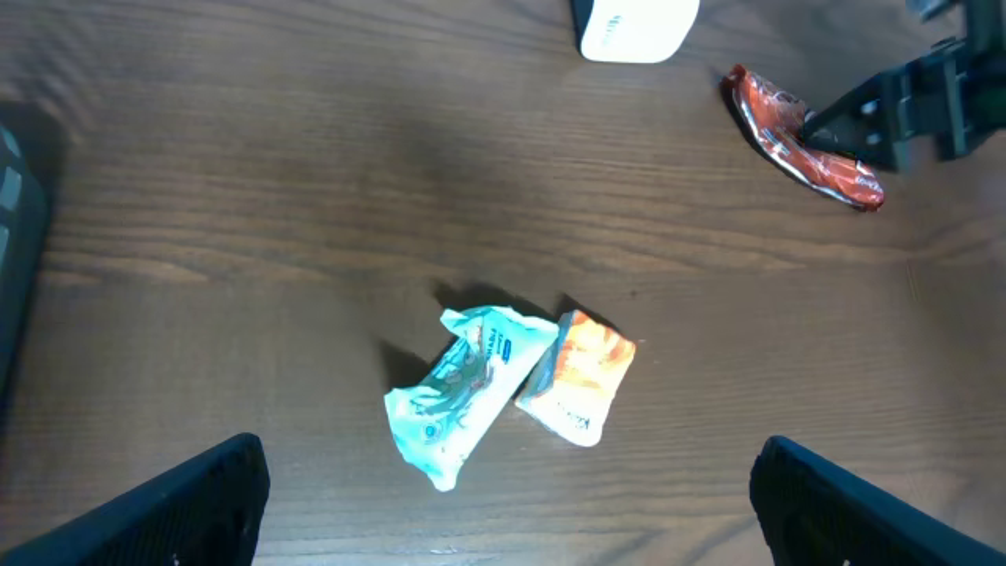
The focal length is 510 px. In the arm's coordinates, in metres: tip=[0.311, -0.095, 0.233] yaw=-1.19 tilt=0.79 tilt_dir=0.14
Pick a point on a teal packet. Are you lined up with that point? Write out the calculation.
Teal packet: at (464, 392)
Where the gripper would land if lowered vertically: (419, 448)
Gap right in the image ≈ 0.025 m
Gap up in the image ≈ 0.032 m
Image right, in the arm's axes = (cos(yaw), sin(yaw)) = (cos(-1.19), sin(-1.19)) = (0.372, -0.928)
Image up, in the arm's axes = (-sin(yaw), cos(yaw)) = (0.928, 0.372)
Move = gap right × image right + gap up × image up = 0.025 × (0.372, -0.928) + 0.032 × (0.928, 0.372) = (0.039, -0.011) m
Target = tip + move = (0.311, -0.095) + (0.039, -0.011) = (0.350, -0.106) m
Distance to move = √(0.039² + (-0.011)²) = 0.041 m
Lined up (within 0.02 m)? 0.041 ≥ 0.02, so no
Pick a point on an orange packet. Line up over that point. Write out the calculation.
Orange packet: at (580, 374)
Where the gripper would land if lowered vertically: (419, 448)
Gap right in the image ≈ 0.098 m
Gap up in the image ≈ 0.045 m
Image right, in the arm's axes = (cos(yaw), sin(yaw)) = (cos(-1.19), sin(-1.19)) = (0.372, -0.928)
Image up, in the arm's axes = (-sin(yaw), cos(yaw)) = (0.928, 0.372)
Move = gap right × image right + gap up × image up = 0.098 × (0.372, -0.928) + 0.045 × (0.928, 0.372) = (0.078, -0.074) m
Target = tip + move = (0.311, -0.095) + (0.078, -0.074) = (0.389, -0.169) m
Distance to move = √(0.078² + (-0.074)²) = 0.108 m
Lined up before the move (within 0.02 m)? 0.108 ≥ 0.02, so no
